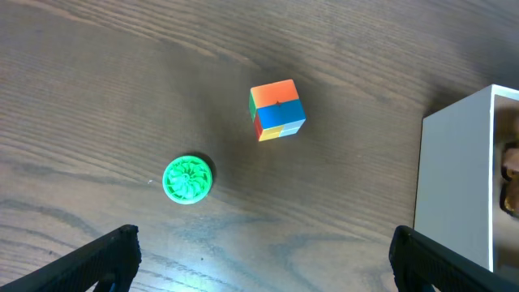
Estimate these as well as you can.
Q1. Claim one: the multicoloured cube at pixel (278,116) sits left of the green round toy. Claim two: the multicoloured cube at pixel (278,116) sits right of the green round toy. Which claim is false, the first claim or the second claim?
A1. The first claim.

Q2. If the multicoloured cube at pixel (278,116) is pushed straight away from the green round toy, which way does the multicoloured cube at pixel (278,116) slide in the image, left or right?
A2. Right.

